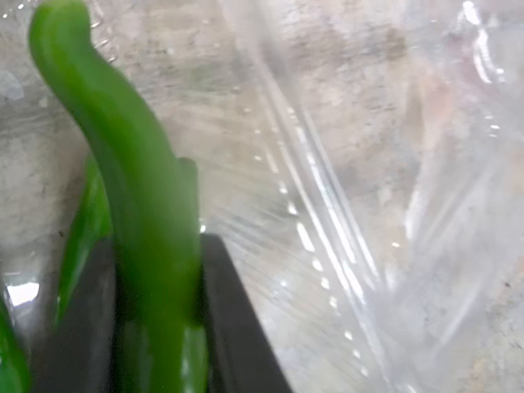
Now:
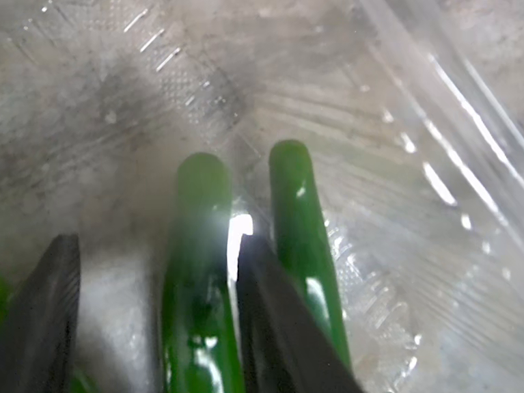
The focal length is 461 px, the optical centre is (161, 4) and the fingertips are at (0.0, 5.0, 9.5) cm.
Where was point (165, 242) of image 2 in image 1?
[67, 209]
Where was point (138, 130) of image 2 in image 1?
[62, 116]
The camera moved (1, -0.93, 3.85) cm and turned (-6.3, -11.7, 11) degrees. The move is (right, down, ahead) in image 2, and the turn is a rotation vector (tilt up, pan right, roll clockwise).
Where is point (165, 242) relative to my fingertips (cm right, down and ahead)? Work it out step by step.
In image 1: (67, 209)
Lens distortion: small
With the camera's turn undone = (67, 209) rotated by (6.3, 11.7, -11) degrees = (198, 153)
Parallax in y = 153 - 242 = -89 px
Pixels from centre = 153 - 4 = 149 px
Depth = (focal length × move down - pixels from centre × move ahead) / parallax = (461 × (-0.93) - 149 × 3.85) / (-89) = (-428.73 - 573.65) / (-89) = -1002.38 / (-89) = 11.3 cm
Right of the camera ≈ 0.1 cm
Down from the camera ≈ 5.4 cm
From the fingertips = (right, down, depth) - fingertips = (0.1, 5.4, 11.3) - (0.0, 5.0, 9.5) = (0.1, 0.4, 1.8) cm
Is that point where the fingertips would close? maybe
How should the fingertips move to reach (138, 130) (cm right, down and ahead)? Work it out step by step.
In image 1: (62, 116)
Lens distortion: small
With the camera's turn undone = (62, 116) rotated by (6.3, 11.7, -11) degrees = (176, 69)
Parallax in y = 69 - 130 = -61 px
Pixels from centre = 69 - 4 = 65 px
Depth = (focal length × move down - pixels from centre × move ahead) / parallax = (461 × (-0.93) - 65 × 3.85) / (-61) = (-428.73 - 250.25) / (-61) = -678.98 / (-61) = 11.1 cm
Right of the camera ≈ -0.6 cm
Down from the camera ≈ 2.8 cm
From the fingertips = (right, down, depth) - fingertips = (-0.6, 2.8, 11.1) - (0.0, 5.0, 9.5) = (-0.6, -2.2, 1.6) cm
Is that point where the fingertips would close? no
